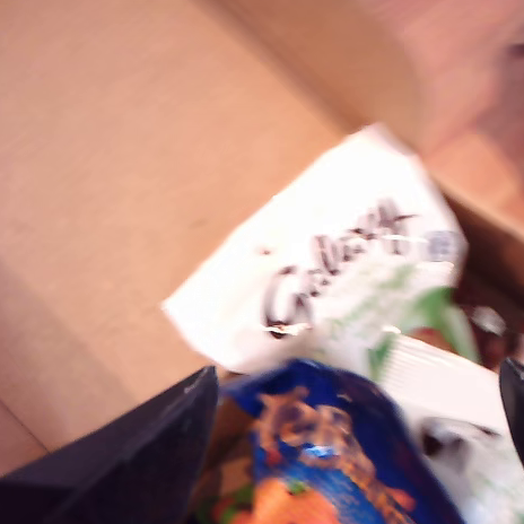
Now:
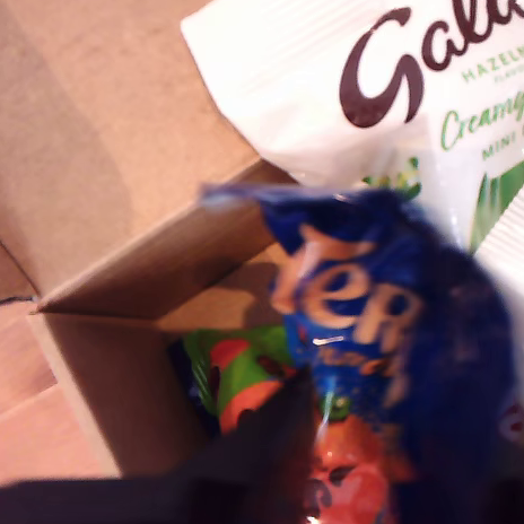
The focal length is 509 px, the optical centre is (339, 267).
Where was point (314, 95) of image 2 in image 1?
[250, 326]
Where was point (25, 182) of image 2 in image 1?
[77, 422]
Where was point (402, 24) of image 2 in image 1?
[293, 275]
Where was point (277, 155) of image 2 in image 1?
[235, 366]
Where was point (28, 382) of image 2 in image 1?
out of view
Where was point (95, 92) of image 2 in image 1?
[117, 355]
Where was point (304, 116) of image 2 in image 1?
[246, 340]
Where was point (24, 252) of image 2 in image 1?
hidden
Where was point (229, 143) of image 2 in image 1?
[204, 366]
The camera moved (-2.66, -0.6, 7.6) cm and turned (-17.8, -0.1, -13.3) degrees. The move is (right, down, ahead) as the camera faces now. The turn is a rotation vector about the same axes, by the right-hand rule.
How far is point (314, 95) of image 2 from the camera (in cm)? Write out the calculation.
Same point in image 1: (250, 326)
Lens distortion: small
Corrected for the turn = (250, 326) rotated by (17.8, 0.1, 13.3) degrees = (256, 145)
Disparity in x = 256 − 314 = -58 px
Pixels from centre = 256 − 339 = -83 px
Depth = (focal length × move right − pixels from centre × move ahead) / disparity = (509 × (-2.66) − (-83) × 7.6) / (-58) = (-1353.94 − (-630.8)) / (-58) = -723.14 / (-58) = 12.5 cm
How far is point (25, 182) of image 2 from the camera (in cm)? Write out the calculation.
Same point in image 1: (77, 422)
Lens distortion: small
Corrected for the turn = (77, 422) rotated by (17.8, 0.1, 13.3) degrees = (75, 199)
Disparity in x = 75 − 25 = 50 px
Pixels from centre = 75 − 339 = -264 px
Depth = (focal length × move right − pixels from centre × move ahead) / disparity = (509 × (-2.66) − (-264) × 7.6) / 50 = (-1353.94 − (-2006.4)) / 50 = 652.46 / 50 = 13.0 cm
